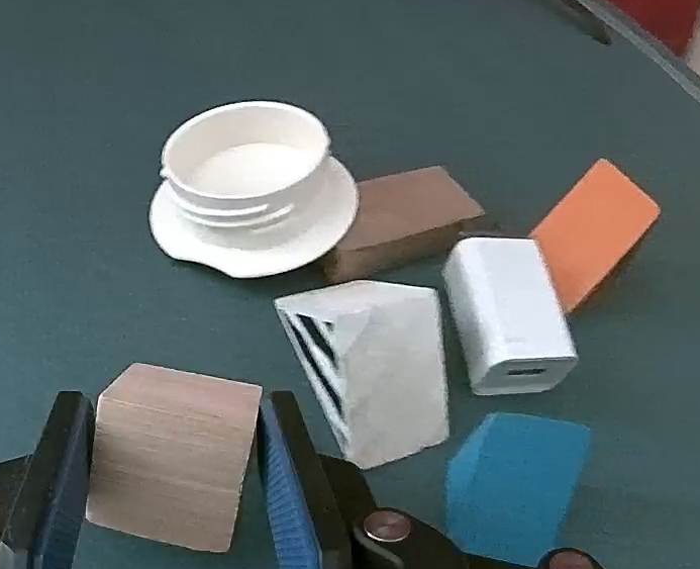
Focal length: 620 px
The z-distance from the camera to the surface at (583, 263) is 0.198 m.
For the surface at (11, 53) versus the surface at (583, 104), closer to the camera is the surface at (11, 53).
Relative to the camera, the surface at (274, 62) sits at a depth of 0.276 m.
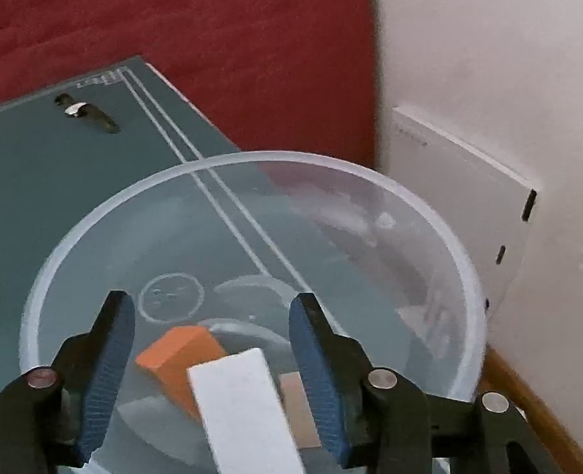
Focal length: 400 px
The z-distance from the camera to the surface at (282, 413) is 0.142 m.
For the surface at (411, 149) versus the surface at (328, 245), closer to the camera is the surface at (328, 245).
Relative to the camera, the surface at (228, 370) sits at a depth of 0.146 m.
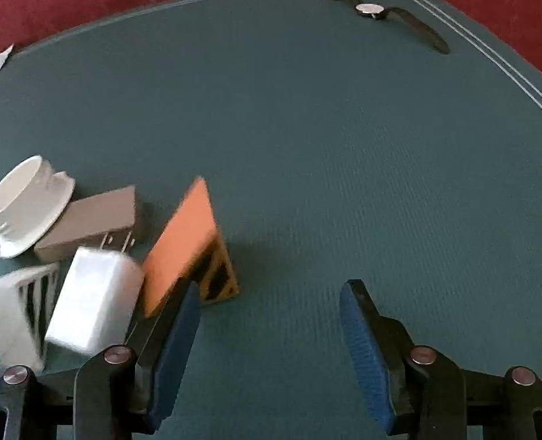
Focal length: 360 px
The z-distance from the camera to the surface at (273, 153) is 0.196 m.
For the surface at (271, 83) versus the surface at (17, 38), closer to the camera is the surface at (271, 83).
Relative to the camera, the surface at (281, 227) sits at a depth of 0.164 m.
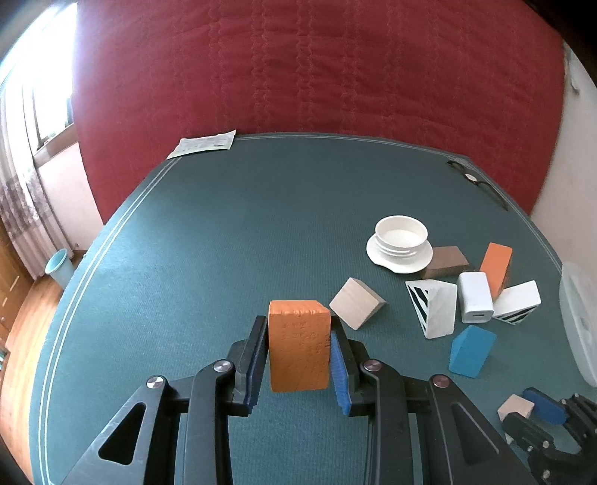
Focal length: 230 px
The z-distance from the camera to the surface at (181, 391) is 0.066 m.
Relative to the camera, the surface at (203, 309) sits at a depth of 0.169 m.
